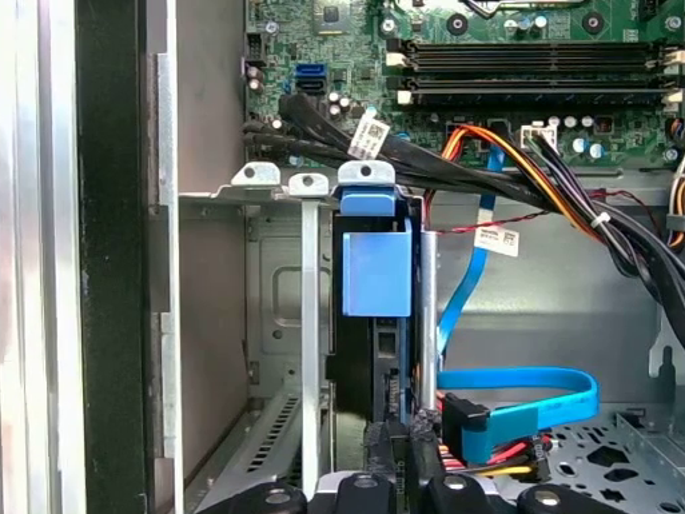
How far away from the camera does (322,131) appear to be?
0.804 feet

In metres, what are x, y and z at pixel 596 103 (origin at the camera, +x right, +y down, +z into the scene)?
(0.137, -0.083, 0.276)

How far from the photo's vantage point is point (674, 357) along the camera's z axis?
249 millimetres

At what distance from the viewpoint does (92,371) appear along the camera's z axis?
0.156 m

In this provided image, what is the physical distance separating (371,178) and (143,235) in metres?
0.068

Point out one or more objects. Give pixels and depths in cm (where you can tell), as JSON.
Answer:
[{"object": "blue flat cable", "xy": [558, 411]}, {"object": "disk", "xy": [378, 271], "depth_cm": 16.3}]

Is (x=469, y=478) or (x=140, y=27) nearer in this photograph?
(x=469, y=478)

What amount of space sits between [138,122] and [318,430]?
109 mm

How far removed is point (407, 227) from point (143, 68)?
90mm

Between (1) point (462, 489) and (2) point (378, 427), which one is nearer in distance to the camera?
(1) point (462, 489)

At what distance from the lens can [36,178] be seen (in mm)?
339

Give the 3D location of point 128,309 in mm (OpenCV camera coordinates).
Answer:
(-61, 15, 154)

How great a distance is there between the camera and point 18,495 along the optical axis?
1.168ft

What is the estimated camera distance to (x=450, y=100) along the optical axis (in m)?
0.273

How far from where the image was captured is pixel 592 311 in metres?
0.311

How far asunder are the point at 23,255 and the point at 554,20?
0.351 m

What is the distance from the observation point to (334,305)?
0.170 metres

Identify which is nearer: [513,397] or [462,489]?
[462,489]
